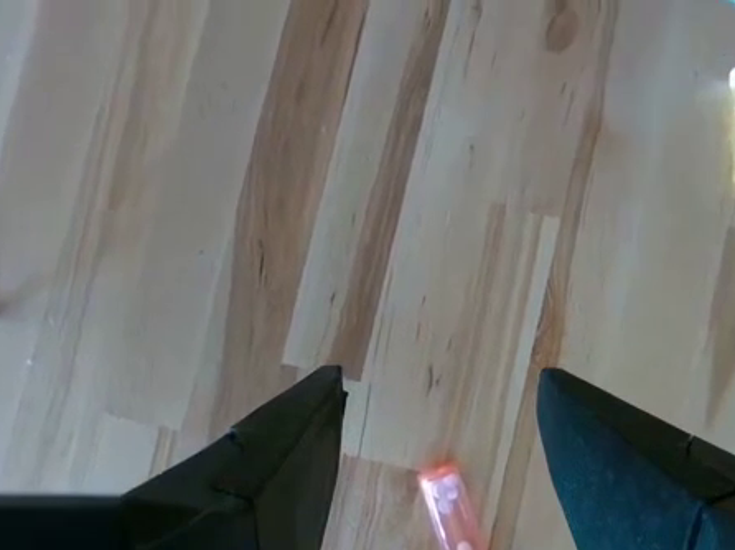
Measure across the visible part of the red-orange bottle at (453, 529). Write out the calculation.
True span ≈ 2.3 cm
Edge pixels: (436, 534), (477, 523)
Apparent span = √((477 − 436)² + (534 − 523)²) = 42 px
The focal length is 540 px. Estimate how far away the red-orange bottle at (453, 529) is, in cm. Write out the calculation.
Depth = focal length × true span / apparent span = 540 × 2.3 / 42 = 29.6 cm
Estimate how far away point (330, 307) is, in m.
0.293
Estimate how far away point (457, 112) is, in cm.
29.9
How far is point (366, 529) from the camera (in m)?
0.289
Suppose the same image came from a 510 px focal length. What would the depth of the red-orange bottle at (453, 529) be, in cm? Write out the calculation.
Depth = focal length × true span / apparent span = 510 × 2.3 / 42 = 27.9 cm
